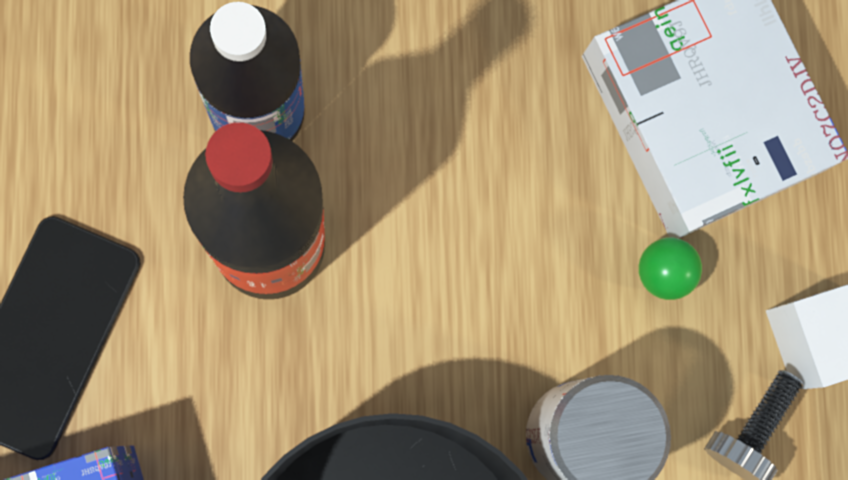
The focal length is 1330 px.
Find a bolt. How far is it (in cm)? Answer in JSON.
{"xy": [756, 432], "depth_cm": 88.5}
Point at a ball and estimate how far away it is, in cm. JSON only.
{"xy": [670, 268], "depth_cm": 88.7}
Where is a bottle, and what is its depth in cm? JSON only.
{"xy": [249, 70], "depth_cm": 76.4}
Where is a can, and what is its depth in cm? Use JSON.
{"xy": [599, 431], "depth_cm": 80.1}
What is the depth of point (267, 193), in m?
0.66
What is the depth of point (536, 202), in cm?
93.1
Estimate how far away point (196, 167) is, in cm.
72.0
